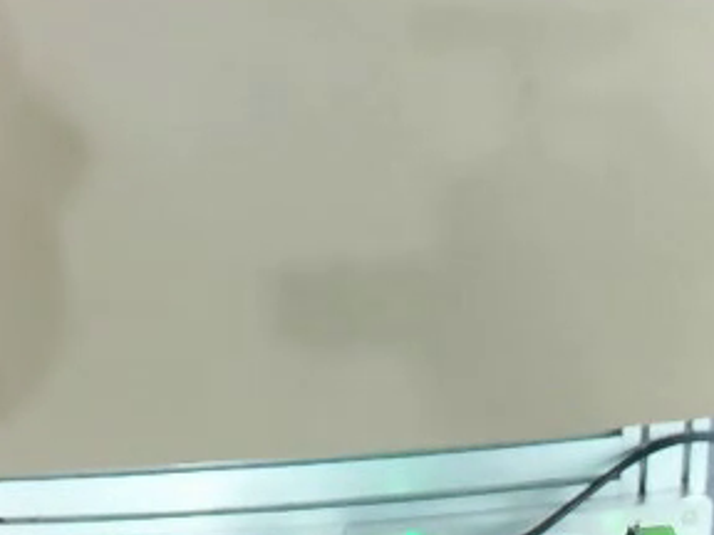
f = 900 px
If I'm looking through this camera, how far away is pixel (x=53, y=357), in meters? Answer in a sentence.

From where the picture was taken, pixel (x=53, y=357) is about 0.365 m away.

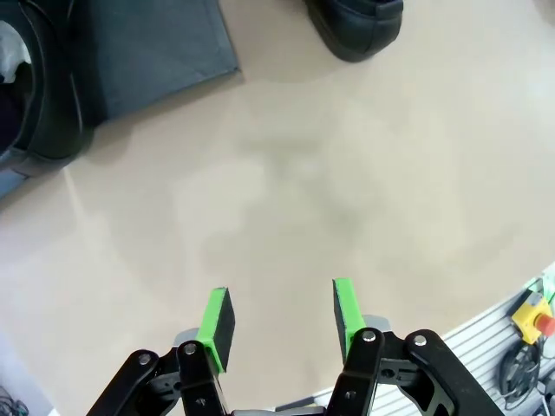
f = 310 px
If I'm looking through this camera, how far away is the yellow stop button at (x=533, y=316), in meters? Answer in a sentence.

From where the picture was taken, the yellow stop button at (x=533, y=316) is about 0.426 m away.

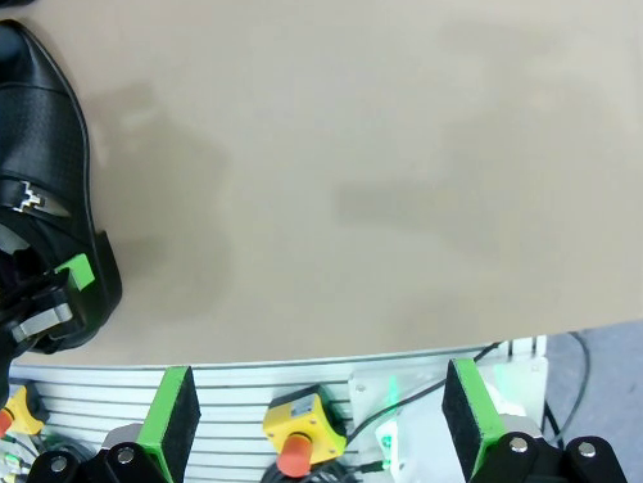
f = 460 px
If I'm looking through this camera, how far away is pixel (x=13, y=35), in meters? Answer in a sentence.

From where the picture was taken, pixel (x=13, y=35) is about 0.287 m away.

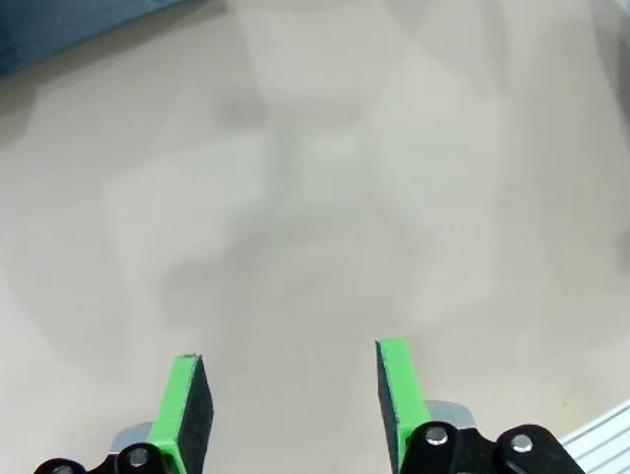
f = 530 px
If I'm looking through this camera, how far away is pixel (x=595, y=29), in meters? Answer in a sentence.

From where the picture was taken, pixel (x=595, y=29) is about 0.303 m away.

